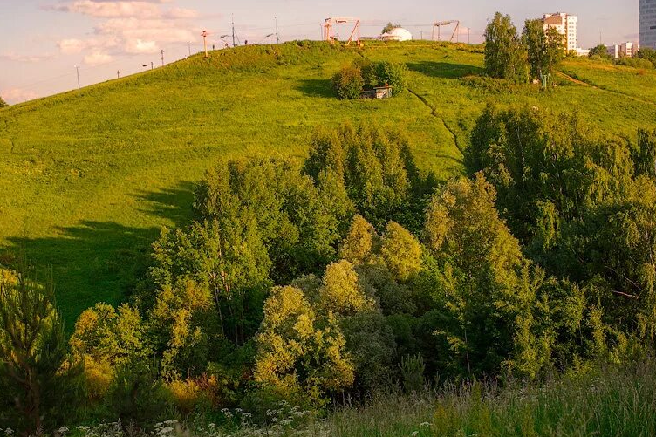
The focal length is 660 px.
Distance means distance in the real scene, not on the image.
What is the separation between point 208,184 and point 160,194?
16.0m

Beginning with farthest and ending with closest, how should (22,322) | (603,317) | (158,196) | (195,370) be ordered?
(158,196)
(195,370)
(603,317)
(22,322)

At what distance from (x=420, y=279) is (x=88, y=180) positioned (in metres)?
38.2

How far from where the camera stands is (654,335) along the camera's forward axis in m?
26.6

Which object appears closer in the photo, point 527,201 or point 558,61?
point 527,201

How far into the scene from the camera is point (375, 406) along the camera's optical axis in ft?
26.2

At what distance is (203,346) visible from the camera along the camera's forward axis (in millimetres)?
35856

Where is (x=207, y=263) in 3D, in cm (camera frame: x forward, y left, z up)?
(3969, 725, -272)

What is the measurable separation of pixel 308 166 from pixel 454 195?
55.2ft

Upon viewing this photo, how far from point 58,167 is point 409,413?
2576 inches

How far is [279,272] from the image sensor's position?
44.8 metres

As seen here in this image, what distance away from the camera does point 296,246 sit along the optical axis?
45.0 m

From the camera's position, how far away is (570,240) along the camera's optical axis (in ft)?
104

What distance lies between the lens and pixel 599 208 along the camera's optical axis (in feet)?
105

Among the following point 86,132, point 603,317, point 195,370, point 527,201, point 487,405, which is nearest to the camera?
point 487,405

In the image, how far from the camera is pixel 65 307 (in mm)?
43168

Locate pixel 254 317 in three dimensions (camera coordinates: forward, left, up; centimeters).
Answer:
(4052, 452, -605)

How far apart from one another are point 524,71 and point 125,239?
5175cm

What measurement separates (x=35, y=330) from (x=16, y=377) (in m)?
1.25

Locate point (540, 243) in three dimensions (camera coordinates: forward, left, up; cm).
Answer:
(3623, -1173, -140)

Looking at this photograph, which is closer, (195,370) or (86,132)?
(195,370)

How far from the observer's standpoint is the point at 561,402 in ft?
19.1

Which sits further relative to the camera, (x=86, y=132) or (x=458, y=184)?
(x=86, y=132)
